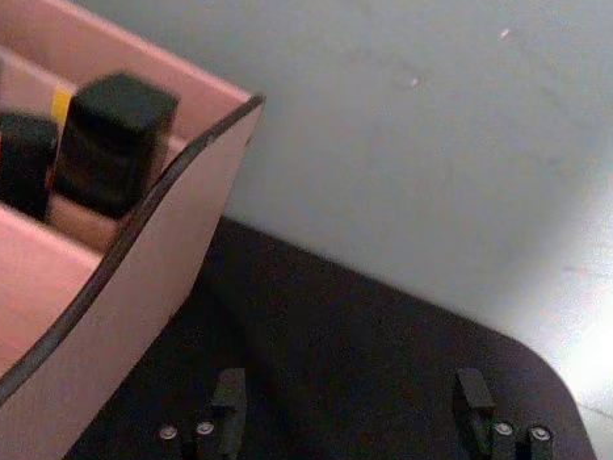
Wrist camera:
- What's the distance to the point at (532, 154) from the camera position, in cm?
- 35.3 centimetres
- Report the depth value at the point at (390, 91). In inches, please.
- 13.6 inches
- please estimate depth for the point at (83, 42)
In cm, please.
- 25.9 centimetres
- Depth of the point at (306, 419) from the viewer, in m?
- 0.288 metres
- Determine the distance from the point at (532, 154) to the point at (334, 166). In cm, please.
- 14.0 centimetres
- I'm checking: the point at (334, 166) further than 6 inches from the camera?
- yes
